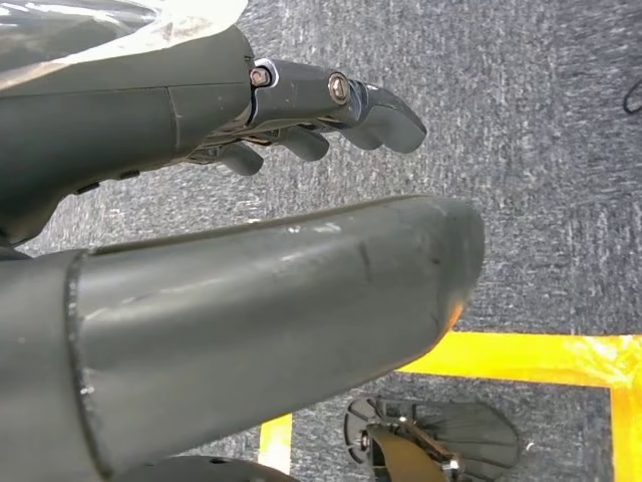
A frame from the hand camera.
need distance the spot at column 251, row 214 to the spot at column 517, row 332
In centimeters, please. Return JSON. -> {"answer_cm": 44.9}
camera-to-spot at column 251, row 214 minus camera-to-spot at column 528, row 409 in centimeters? Return JSON. -> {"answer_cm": 22.8}
Compute the norm of the vector from the spot at column 625, row 154 to the spot at column 461, row 350. In centimeters, please. Return JSON. -> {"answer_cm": 31.2}
Report the depth value at the spot at column 517, row 332. In centimeters, please. Return JSON. -> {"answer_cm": 54.4}
What is the depth value of the spot at column 592, row 377 in centimeters? Return JSON. -> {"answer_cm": 50.3}
